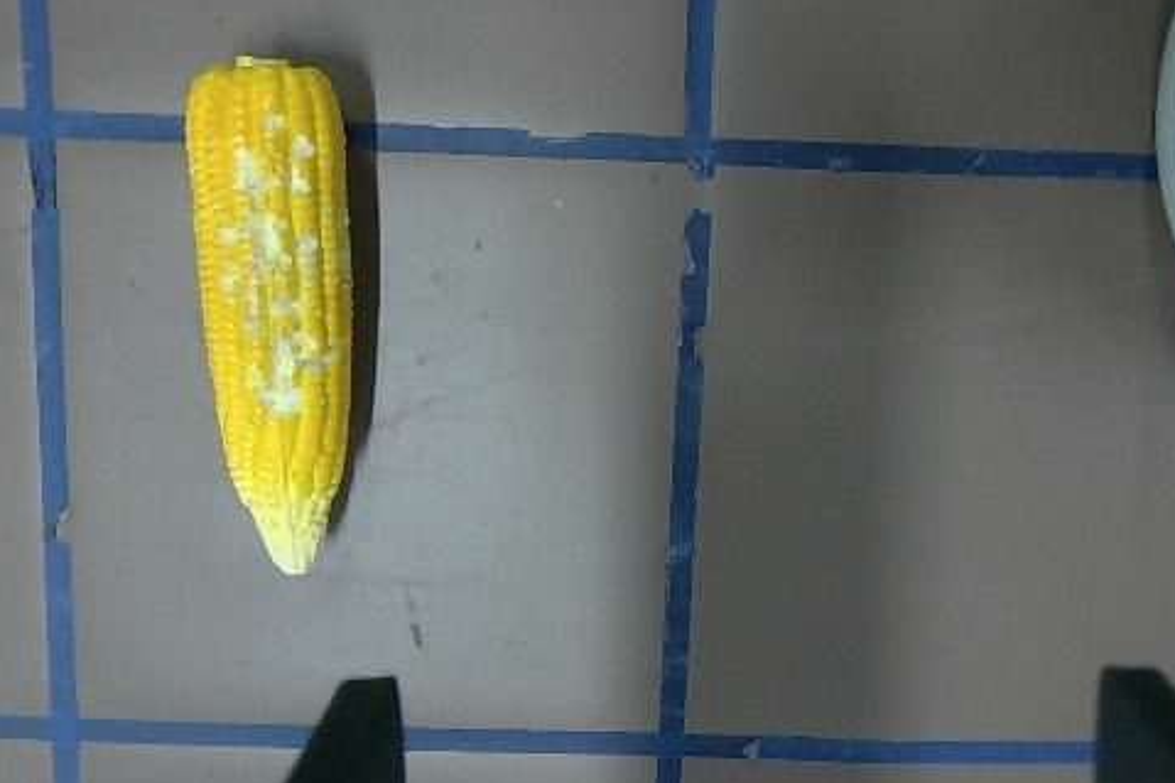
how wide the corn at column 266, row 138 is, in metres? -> Approximately 0.049 metres.
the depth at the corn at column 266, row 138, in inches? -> Approximately 14.5 inches.
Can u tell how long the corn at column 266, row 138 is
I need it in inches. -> Approximately 7.2 inches.
